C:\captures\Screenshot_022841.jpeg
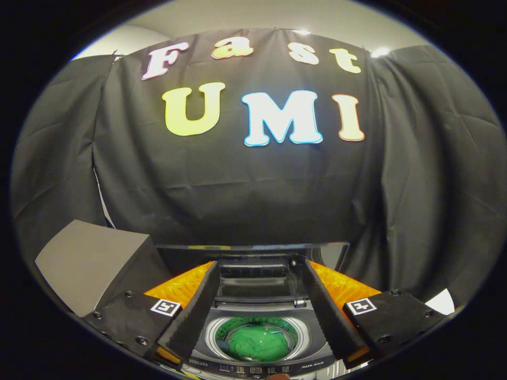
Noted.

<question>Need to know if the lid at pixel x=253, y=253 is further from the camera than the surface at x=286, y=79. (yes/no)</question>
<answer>no</answer>
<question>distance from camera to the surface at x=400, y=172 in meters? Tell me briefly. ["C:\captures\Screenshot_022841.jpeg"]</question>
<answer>0.599 m, roughly.</answer>
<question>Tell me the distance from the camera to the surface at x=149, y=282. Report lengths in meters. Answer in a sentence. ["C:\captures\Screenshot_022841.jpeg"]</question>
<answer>I'd estimate 0.267 m.</answer>
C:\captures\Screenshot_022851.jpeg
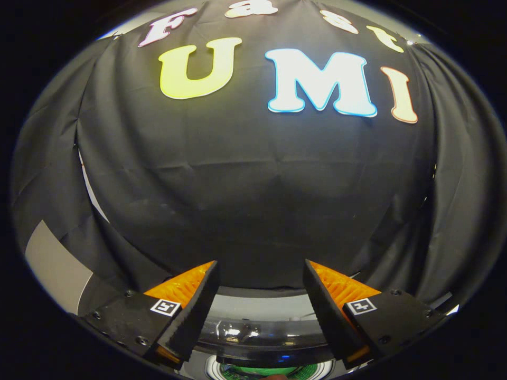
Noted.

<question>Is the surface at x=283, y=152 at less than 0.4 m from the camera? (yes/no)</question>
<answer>no</answer>
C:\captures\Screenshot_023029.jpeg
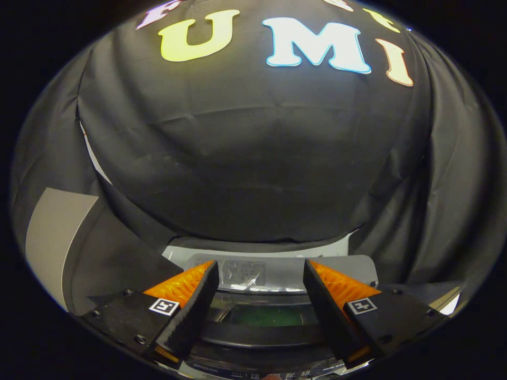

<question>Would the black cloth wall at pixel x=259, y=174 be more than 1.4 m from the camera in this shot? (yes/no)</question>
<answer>no</answer>
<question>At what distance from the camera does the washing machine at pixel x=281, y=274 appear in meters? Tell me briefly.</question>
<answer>Close to 0.259 m.</answer>
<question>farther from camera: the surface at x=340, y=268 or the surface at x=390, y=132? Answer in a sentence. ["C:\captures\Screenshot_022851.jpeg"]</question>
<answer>The surface at x=340, y=268 is more distant.</answer>
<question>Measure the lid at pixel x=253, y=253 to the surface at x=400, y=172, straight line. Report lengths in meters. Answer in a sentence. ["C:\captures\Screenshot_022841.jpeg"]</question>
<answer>They're about 0.801 m apart.</answer>
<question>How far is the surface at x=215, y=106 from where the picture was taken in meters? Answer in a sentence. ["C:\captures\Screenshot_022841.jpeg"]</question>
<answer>I'd say 0.743 m.</answer>
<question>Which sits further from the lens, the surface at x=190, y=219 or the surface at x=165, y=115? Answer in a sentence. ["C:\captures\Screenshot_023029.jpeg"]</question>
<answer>The surface at x=190, y=219 is farther.</answer>
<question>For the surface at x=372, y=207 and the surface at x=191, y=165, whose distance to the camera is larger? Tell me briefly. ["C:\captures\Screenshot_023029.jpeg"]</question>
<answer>The surface at x=372, y=207, by depth.</answer>
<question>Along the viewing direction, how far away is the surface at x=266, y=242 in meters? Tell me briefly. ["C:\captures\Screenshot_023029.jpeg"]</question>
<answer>Maybe 1.113 m.</answer>
